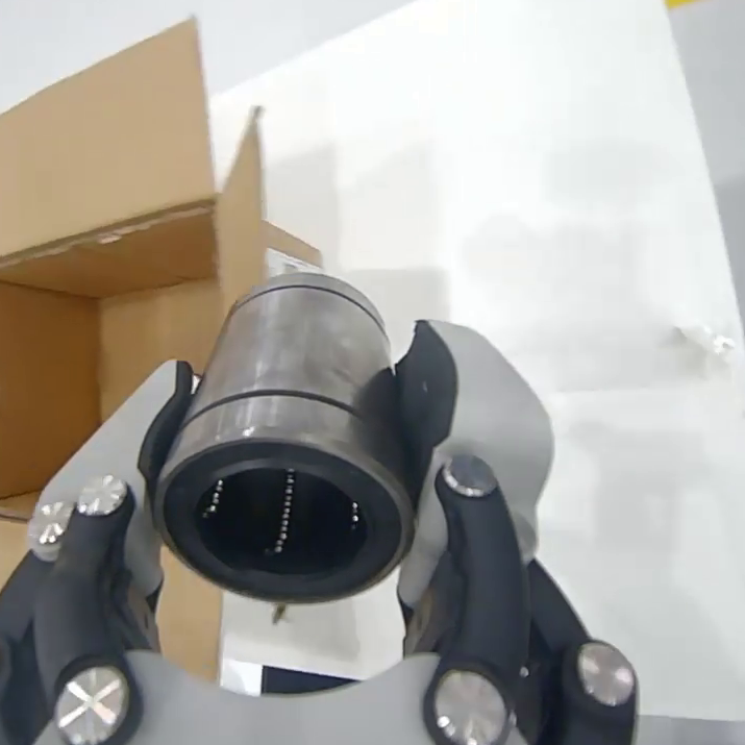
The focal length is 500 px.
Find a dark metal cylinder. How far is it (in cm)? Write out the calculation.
Pixel: (283, 494)
Edge pixels: (247, 594), (371, 305)
Span in pixels = √((371 - 247)² + (594 - 305)²) = 314 px
Physical span ≈ 7.7 cm
Distance from the camera = focal length × physical span / span in pixels = 500 × 7.7 / 314 = 12.3 cm
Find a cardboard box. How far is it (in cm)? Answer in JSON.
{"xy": [107, 253], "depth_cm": 42.4}
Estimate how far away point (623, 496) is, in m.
0.349
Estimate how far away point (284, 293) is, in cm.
13.0
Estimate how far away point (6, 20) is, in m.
1.986
